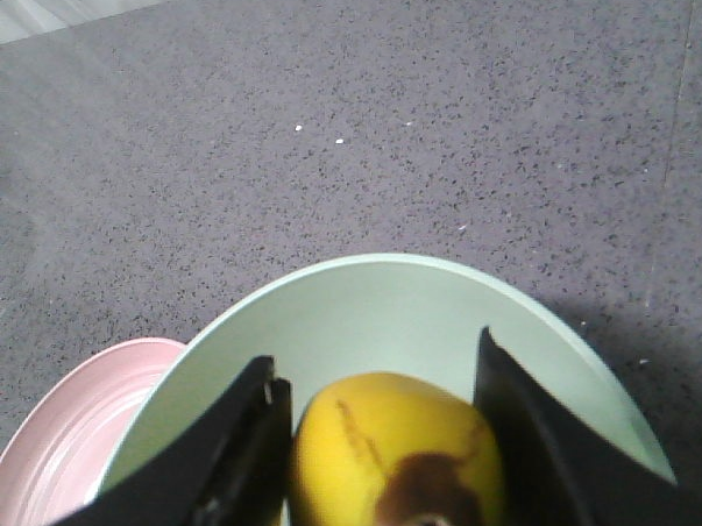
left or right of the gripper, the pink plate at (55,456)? Left
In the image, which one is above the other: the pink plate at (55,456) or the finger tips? The finger tips
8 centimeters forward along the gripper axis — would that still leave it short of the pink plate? Yes
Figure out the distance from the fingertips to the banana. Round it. 4 centimeters
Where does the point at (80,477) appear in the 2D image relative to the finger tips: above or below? Below
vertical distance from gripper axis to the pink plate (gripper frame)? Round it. Down 18 centimeters
